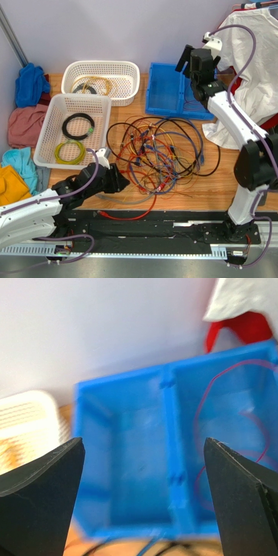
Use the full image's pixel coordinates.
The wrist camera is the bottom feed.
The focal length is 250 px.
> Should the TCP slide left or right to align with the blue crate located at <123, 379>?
left
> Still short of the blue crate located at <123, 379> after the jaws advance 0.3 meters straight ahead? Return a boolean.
False
